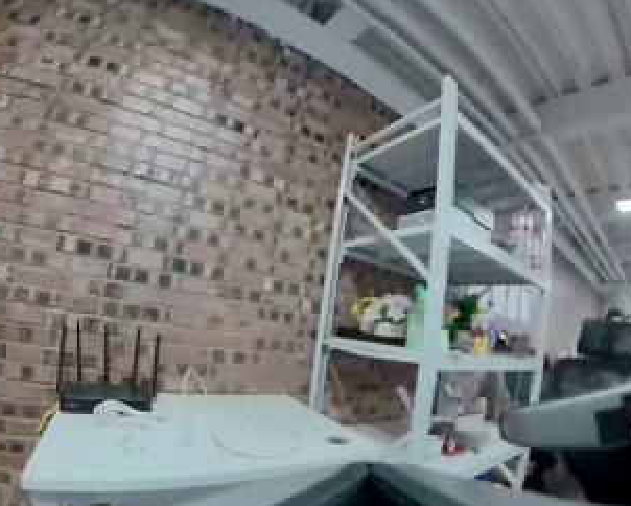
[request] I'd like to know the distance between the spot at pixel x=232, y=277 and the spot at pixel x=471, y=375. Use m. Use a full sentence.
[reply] The straight-line distance between the spot at pixel x=232, y=277 and the spot at pixel x=471, y=375 is 1.64 meters.
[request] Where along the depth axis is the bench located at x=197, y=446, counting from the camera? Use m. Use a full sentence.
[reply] In camera coordinates, the bench located at x=197, y=446 has a depth of 0.61 meters.
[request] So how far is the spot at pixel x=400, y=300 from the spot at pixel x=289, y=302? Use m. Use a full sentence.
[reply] The distance of the spot at pixel x=400, y=300 from the spot at pixel x=289, y=302 is about 0.45 meters.
